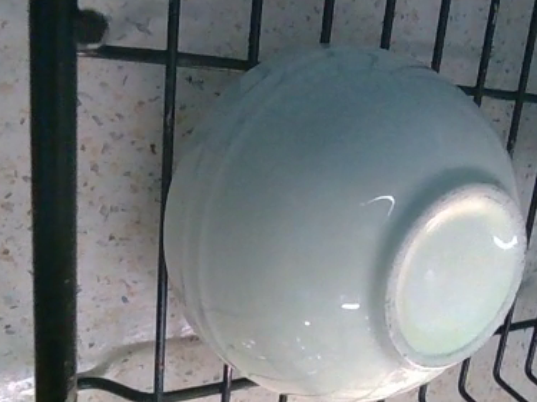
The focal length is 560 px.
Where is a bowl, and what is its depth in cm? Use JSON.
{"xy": [331, 223], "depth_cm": 12.8}
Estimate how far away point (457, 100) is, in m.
0.146
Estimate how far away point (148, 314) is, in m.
0.200
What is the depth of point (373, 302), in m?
0.131
